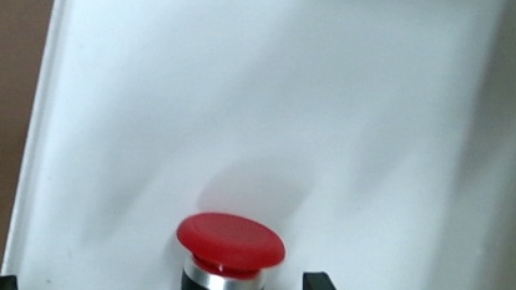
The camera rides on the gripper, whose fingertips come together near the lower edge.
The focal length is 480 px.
how far sideways is the button from the tool tip Estimate: 30 mm to the right.
how far forward must the claw go to be level with the button Something like 65 mm.
